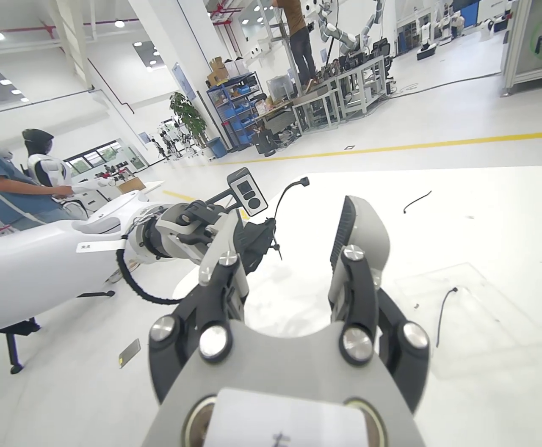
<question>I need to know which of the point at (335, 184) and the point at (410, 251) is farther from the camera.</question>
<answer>the point at (335, 184)</answer>
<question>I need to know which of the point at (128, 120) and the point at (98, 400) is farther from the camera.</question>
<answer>the point at (128, 120)</answer>
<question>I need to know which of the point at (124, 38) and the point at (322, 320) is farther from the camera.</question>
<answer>the point at (124, 38)</answer>
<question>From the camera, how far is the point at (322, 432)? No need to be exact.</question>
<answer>0.04 metres</answer>
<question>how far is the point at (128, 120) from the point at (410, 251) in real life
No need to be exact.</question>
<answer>7.39 metres</answer>
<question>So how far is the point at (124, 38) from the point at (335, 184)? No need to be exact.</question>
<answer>7.66 metres</answer>
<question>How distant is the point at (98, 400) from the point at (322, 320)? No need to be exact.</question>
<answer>1.59 metres</answer>
